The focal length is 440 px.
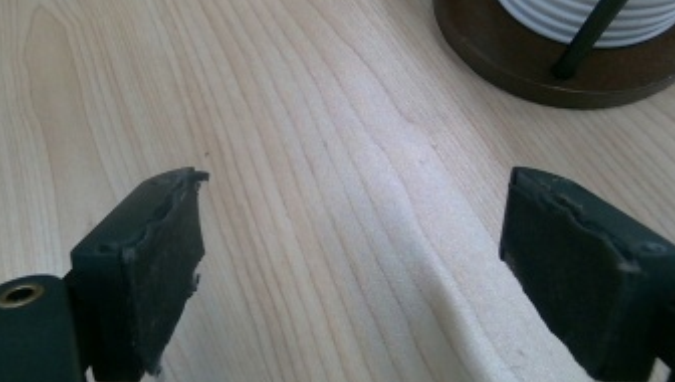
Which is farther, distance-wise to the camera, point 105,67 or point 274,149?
point 105,67

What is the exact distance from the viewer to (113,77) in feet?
0.611

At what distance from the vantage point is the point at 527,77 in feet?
0.528

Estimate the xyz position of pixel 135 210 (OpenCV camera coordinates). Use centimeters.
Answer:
(-3.7, 0.3, 7.7)

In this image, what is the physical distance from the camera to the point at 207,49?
18.9 centimetres

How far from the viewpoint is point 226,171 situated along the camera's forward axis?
6.54 inches

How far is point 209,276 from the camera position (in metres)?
0.151

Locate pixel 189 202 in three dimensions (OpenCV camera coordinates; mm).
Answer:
(-31, 2, 90)

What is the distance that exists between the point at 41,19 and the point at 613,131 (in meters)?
0.258

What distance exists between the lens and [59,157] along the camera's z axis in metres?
0.173

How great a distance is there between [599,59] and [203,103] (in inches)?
6.00

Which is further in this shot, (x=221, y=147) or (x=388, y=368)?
(x=221, y=147)

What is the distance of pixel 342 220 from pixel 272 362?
5.2cm

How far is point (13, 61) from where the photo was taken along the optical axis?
0.194m

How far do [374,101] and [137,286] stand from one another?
12.7cm

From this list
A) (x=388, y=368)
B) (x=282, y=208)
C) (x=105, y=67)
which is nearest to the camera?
(x=388, y=368)

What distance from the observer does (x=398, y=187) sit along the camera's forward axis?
160 millimetres

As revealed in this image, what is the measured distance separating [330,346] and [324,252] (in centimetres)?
3.1

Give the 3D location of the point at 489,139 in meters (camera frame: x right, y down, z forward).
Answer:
(0.056, -0.019, 0.165)

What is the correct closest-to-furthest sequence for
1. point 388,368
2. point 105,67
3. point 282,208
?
point 388,368
point 282,208
point 105,67

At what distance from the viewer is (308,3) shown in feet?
0.640
